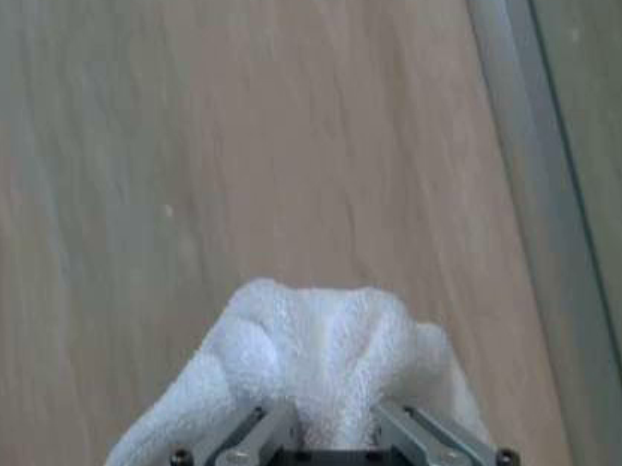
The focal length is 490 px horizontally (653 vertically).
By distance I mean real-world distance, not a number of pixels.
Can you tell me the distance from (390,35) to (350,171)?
76 mm

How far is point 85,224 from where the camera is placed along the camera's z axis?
0.29m

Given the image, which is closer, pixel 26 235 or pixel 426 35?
pixel 26 235

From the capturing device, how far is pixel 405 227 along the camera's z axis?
1.043 ft

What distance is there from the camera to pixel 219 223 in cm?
30.4

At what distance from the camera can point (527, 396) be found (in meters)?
0.31

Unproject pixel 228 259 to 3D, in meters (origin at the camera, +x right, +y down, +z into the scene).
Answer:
(-0.052, 0.012, 0.303)

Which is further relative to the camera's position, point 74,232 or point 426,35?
point 426,35

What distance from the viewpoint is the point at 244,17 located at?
320 millimetres

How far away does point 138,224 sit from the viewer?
298 millimetres

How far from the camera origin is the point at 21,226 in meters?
0.29

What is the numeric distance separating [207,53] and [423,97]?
0.475 feet

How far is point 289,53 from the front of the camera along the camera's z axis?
12.63 inches

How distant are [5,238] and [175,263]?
0.333 ft

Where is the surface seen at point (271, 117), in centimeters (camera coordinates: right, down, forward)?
(-2.6, -5.6, 31.5)

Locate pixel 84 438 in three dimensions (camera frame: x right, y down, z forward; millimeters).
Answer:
(-133, 91, 282)

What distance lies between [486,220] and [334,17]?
0.14 metres

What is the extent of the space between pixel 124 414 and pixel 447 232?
0.718 ft

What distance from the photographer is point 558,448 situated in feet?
1.00

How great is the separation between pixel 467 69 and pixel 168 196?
0.21 meters
